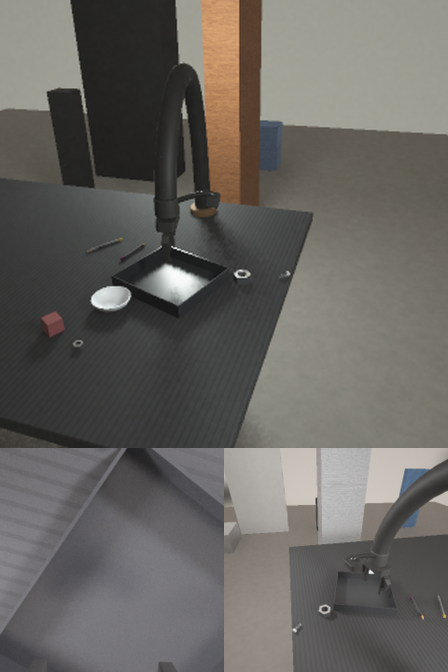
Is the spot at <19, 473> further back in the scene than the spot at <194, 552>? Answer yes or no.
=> no
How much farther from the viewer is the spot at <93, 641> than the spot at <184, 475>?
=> 6 cm
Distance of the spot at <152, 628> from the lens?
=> 22 cm
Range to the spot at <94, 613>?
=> 21 cm
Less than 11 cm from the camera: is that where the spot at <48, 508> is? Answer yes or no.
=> no
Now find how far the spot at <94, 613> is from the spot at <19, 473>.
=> 14 cm
